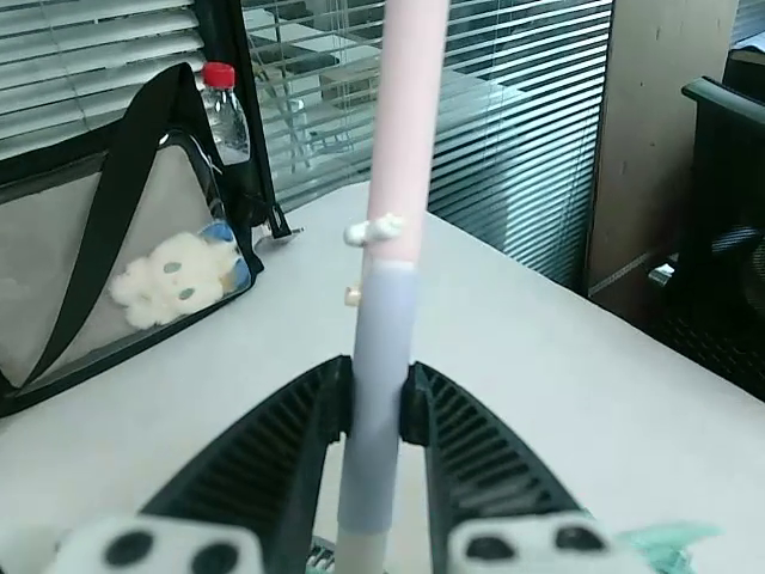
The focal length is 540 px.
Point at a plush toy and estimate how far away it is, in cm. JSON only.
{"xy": [184, 275], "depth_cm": 56.5}
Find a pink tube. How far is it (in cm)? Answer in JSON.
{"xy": [410, 47], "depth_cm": 12.0}
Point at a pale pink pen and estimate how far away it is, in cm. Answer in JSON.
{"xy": [412, 124], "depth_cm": 12.4}
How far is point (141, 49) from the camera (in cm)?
60.0
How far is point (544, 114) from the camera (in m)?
1.09
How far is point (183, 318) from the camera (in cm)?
58.2
